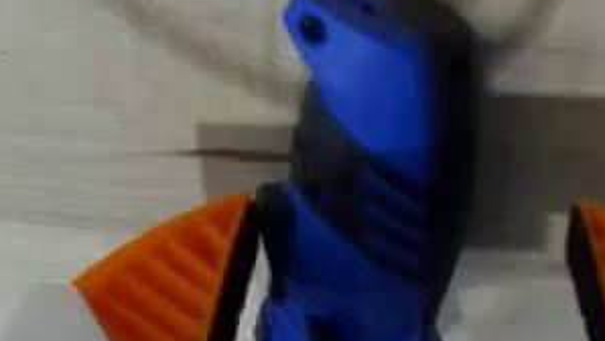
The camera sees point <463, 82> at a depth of 0.174 m.
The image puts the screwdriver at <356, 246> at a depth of 0.187 m.
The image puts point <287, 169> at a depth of 0.223 m.
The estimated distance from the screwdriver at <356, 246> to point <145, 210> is 0.081 m.
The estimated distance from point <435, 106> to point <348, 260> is 0.047 m.
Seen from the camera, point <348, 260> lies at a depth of 0.190 m.
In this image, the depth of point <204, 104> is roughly 0.217 m.
